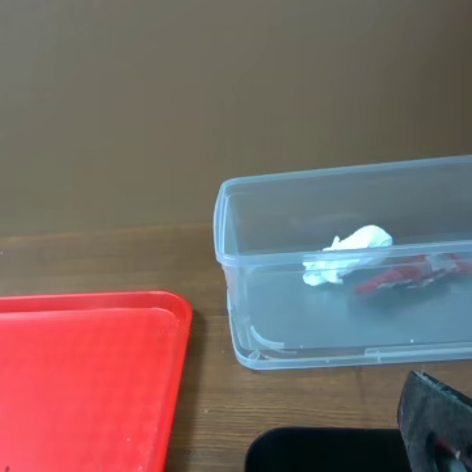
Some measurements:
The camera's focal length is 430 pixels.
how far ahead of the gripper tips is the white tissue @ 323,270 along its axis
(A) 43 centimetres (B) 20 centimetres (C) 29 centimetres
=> B
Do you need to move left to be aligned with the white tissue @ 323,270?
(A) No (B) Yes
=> A
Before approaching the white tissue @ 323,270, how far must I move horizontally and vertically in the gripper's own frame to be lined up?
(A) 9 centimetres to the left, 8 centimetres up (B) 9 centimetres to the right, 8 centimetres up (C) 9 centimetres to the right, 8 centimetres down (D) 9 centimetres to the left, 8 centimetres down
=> C
